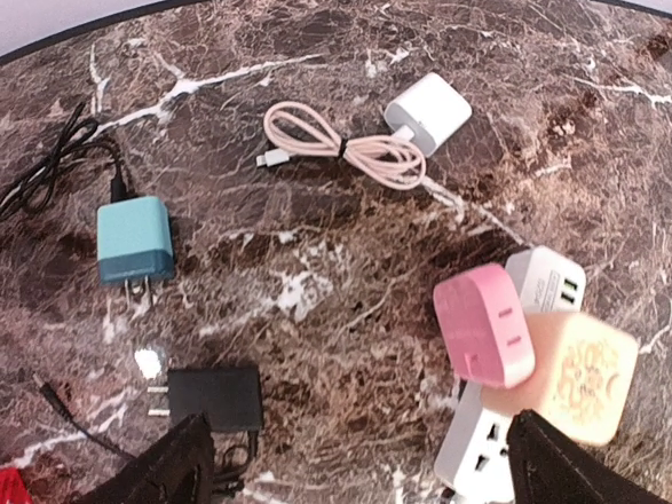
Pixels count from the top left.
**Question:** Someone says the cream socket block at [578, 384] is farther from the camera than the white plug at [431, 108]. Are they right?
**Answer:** No.

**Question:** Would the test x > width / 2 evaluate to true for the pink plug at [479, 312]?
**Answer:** Yes.

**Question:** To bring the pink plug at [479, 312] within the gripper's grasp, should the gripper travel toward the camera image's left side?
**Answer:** No.

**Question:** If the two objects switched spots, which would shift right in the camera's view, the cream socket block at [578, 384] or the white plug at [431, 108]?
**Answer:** The white plug.

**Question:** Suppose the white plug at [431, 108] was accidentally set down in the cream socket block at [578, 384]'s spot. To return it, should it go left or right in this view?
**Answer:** Left.

